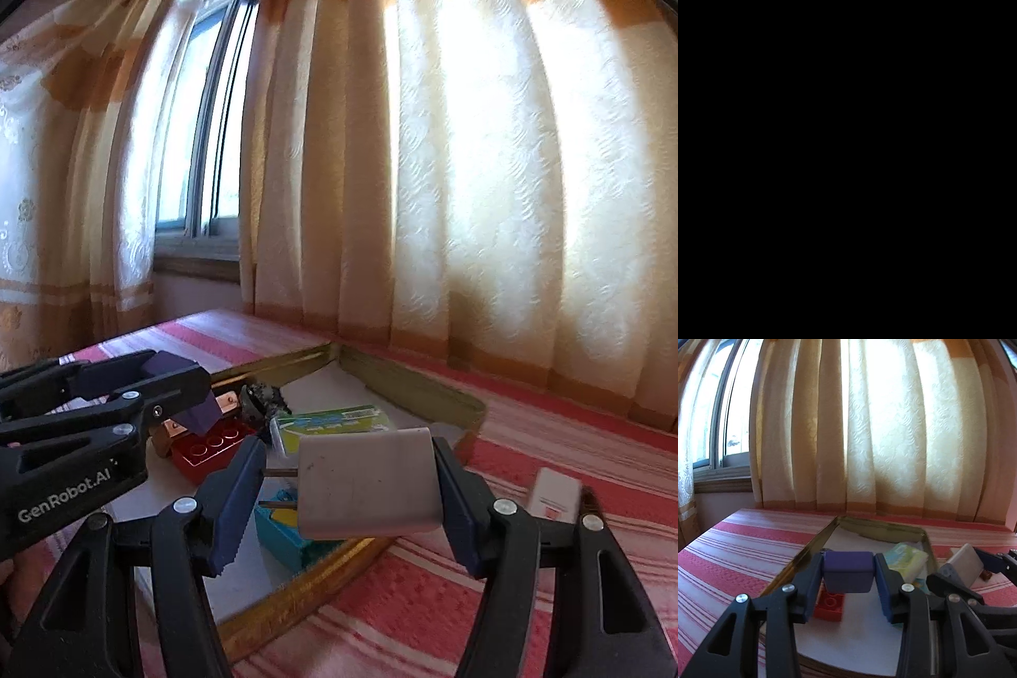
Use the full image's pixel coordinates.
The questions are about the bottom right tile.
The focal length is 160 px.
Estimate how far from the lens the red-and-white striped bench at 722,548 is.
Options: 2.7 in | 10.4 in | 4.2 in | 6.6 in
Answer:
10.4 in
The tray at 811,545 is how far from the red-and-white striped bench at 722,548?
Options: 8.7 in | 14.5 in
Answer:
8.7 in
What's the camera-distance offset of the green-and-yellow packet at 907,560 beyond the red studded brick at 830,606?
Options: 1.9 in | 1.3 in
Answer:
1.3 in
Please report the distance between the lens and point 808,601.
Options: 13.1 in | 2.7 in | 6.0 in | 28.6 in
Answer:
2.7 in
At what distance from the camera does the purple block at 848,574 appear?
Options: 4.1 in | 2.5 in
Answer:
4.1 in
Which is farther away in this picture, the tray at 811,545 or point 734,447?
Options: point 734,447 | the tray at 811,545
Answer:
point 734,447
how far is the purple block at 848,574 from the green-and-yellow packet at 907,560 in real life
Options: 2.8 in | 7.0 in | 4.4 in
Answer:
4.4 in
